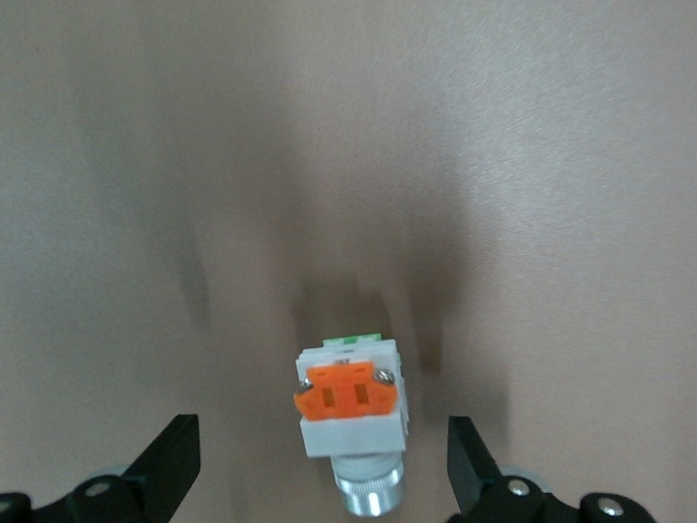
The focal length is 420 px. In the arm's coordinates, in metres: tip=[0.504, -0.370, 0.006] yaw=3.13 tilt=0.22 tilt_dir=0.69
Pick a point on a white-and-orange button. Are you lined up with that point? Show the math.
White-and-orange button: pixel (351, 409)
Going straight down, the gripper lands at: (329, 414)
Offset right in the picture ≈ 0.015 m
Offset up in the picture ≈ 0.024 m
Picture right, in the arm's axes = (cos(yaw), sin(yaw)) = (cos(3.13), sin(3.13)) = (-1.000, 0.012)
Picture up, in the arm's axes = (-sin(yaw), cos(yaw)) = (-0.012, -1.000)
Move = offset right · picture right + offset up · picture up = 0.015 · (-1.000, 0.012) + 0.024 · (-0.012, -1.000) = (-0.015, -0.024) m
Target = tip + move = (0.504, -0.370) + (-0.015, -0.024) = (0.489, -0.394) m
Length of the move = √((-0.015)² + (-0.024)²) = 0.028 m
Lined up (within 0.02 m)? 0.028 ≥ 0.02, so no
